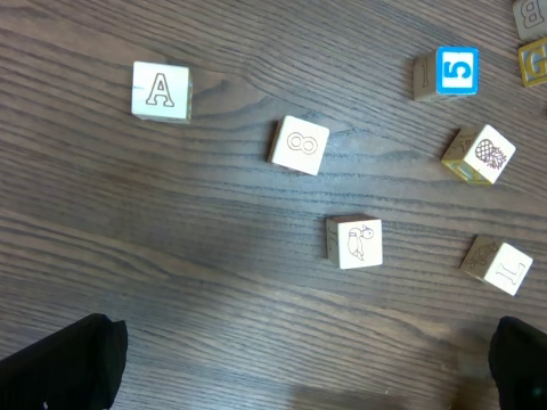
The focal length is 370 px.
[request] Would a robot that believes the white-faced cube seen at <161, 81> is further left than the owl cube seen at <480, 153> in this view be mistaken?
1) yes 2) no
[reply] 2
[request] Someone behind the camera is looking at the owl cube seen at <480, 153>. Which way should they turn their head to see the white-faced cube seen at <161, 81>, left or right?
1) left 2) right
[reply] 1
